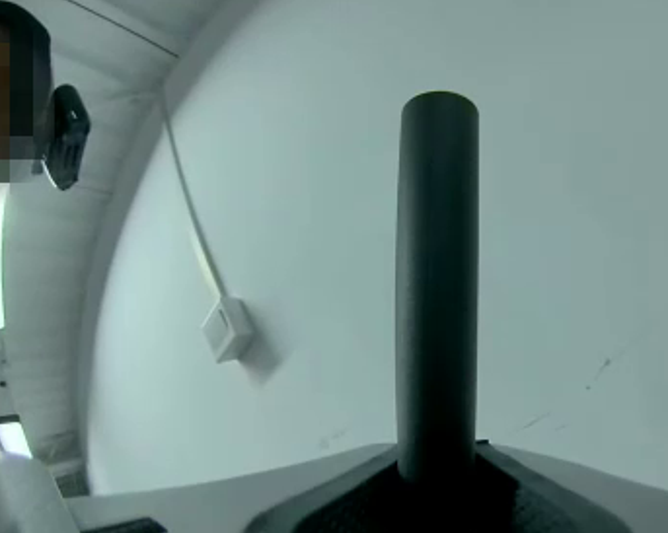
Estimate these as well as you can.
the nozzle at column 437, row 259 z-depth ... 0.073 meters
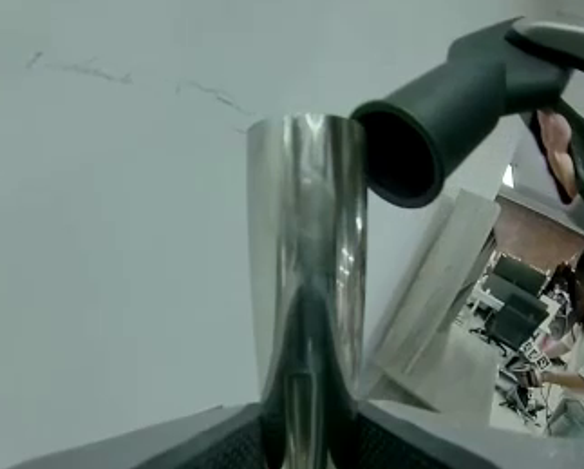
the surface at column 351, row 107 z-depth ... 0.405 meters
